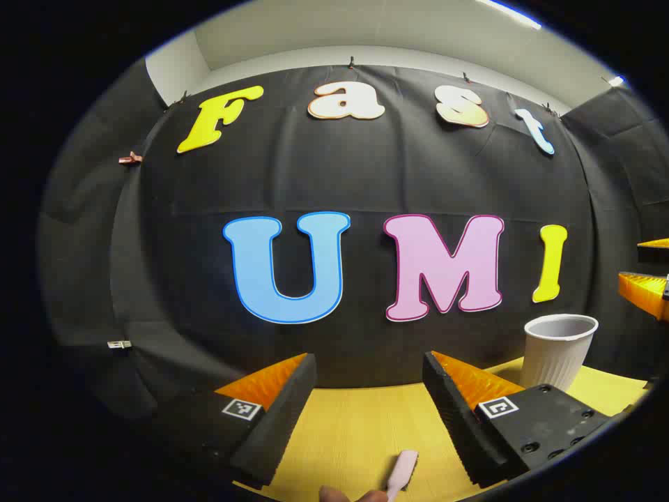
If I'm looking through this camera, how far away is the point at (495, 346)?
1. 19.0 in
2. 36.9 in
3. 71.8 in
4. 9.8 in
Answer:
1
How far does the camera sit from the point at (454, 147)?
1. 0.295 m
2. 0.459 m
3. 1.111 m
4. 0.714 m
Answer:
2
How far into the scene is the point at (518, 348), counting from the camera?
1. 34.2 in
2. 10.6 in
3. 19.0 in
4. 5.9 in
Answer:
3
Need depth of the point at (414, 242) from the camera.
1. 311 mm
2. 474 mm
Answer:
2
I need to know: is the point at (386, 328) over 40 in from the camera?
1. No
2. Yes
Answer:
1
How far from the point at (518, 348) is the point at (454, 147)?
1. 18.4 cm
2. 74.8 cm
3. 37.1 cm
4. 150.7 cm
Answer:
2
